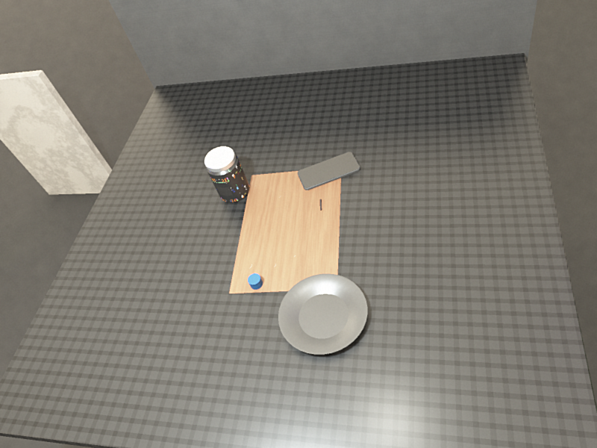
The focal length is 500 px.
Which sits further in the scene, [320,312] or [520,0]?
[520,0]

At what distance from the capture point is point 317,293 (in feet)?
3.172

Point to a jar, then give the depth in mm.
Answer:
(227, 174), 1105 mm

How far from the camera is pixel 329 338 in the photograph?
2.958 ft

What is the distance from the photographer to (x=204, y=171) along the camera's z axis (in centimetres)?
127.2

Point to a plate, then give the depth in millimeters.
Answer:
(322, 313), 937 millimeters

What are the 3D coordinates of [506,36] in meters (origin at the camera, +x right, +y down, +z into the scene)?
(0.533, -0.479, 1.272)

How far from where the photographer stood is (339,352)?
886mm

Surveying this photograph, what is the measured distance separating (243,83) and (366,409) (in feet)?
3.364

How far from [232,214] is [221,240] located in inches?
2.99

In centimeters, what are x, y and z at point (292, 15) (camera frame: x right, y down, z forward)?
(-1.7, -55.3, 131.7)

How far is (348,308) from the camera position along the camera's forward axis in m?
0.932

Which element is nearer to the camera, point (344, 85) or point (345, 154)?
point (345, 154)

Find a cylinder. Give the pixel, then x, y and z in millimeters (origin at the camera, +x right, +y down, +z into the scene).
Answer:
(255, 281), at (-86, 116, 996)

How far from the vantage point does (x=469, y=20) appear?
1.254 m

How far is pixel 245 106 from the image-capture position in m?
1.411

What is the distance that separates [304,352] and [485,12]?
94.4 centimetres

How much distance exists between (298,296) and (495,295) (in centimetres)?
36.3

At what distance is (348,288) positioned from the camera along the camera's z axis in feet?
3.114

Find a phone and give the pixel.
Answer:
[328,171]

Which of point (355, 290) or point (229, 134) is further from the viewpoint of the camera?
point (229, 134)
